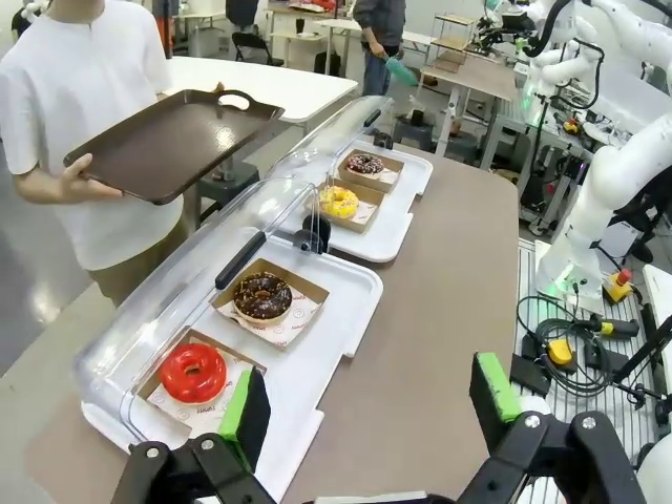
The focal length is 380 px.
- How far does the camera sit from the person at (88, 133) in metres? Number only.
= 0.563
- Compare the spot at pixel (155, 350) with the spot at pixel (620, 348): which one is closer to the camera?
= spot at pixel (155, 350)
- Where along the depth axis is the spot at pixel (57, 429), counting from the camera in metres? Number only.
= 0.396
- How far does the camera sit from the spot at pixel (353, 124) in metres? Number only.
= 0.701
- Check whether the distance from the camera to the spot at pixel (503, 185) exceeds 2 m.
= No
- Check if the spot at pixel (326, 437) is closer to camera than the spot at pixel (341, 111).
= Yes
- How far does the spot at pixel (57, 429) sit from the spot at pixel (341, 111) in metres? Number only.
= 0.794
